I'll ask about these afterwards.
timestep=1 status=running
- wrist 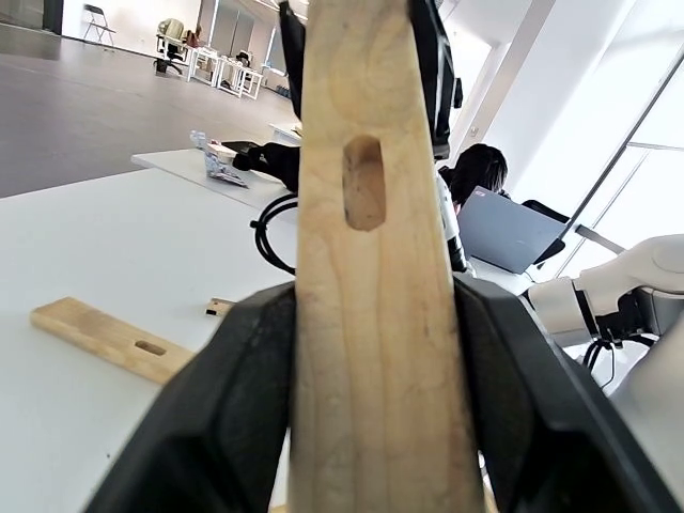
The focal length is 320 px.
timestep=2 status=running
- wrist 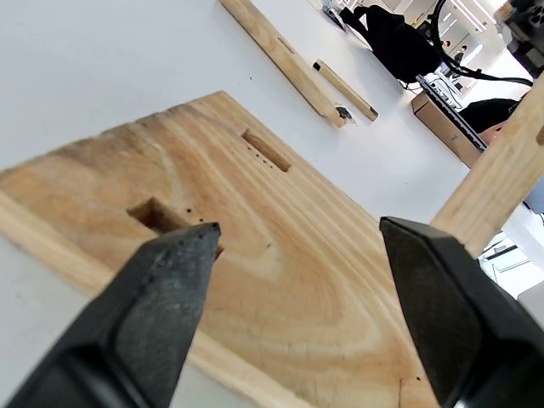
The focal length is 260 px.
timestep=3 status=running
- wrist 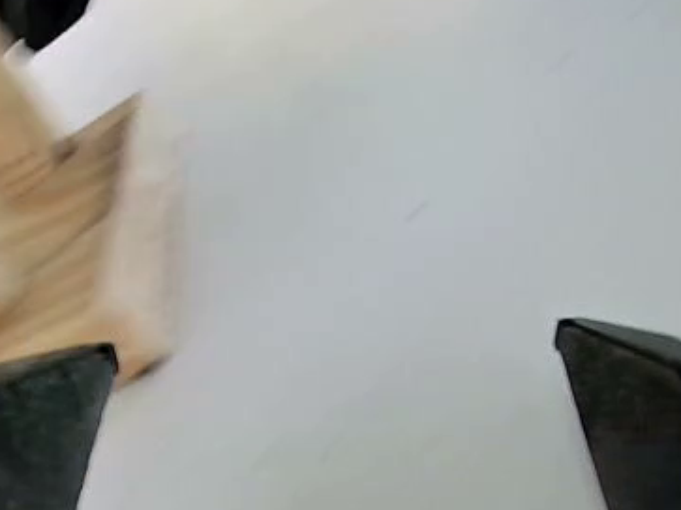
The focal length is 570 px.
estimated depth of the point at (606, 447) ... 0.082 m.
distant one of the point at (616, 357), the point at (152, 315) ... The point at (152, 315).
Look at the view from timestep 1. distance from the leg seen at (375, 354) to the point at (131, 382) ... 0.339 m.
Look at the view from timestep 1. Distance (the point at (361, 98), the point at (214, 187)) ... 0.785 m.
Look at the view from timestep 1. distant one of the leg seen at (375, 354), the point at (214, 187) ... The point at (214, 187).
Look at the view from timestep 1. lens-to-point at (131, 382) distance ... 0.316 m.
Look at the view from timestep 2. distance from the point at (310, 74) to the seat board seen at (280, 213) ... 0.256 m.
